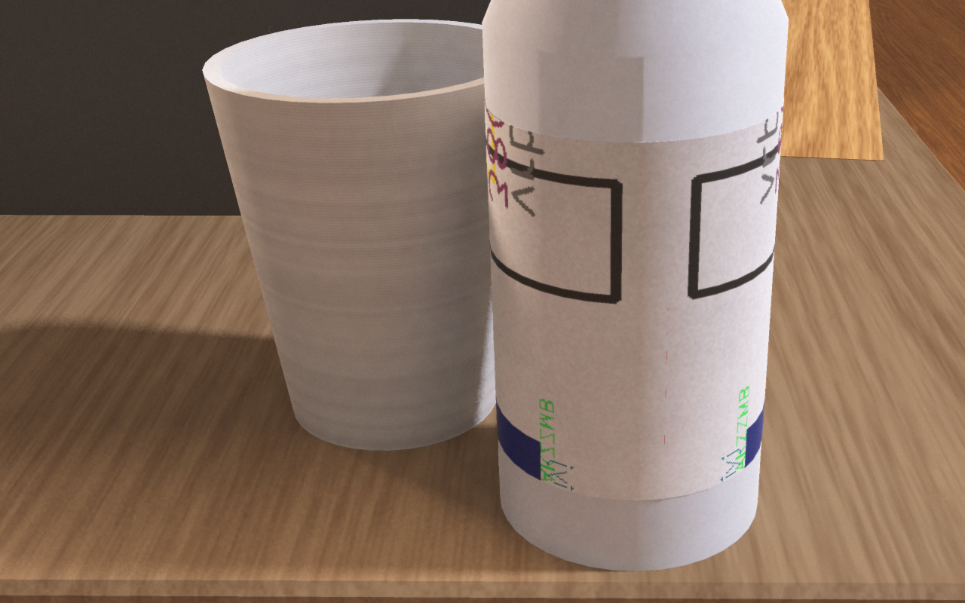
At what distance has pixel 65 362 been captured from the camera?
307 mm

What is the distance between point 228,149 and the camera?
0.805 ft

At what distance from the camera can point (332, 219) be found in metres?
0.24

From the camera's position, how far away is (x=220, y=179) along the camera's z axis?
389 millimetres

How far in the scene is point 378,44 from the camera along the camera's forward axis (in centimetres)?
28.1

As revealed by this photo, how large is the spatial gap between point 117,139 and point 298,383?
0.16 meters

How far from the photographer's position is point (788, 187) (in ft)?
1.30

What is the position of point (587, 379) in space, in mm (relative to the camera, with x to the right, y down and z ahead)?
(17, 13, 210)

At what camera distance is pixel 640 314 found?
0.20 metres

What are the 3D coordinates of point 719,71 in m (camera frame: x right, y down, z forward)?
(0.035, -0.034, 0.189)

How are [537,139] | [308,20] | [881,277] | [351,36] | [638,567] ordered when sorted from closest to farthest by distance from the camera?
[537,139], [638,567], [351,36], [881,277], [308,20]

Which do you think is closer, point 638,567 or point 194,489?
point 638,567

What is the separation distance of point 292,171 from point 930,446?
13.9 centimetres

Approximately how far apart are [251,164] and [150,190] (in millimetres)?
165

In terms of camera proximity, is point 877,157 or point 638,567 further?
point 877,157

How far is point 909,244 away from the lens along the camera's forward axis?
0.35m

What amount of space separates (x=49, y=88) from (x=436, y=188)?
0.640 feet

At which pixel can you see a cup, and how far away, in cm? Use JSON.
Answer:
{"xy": [367, 221], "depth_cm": 23.6}
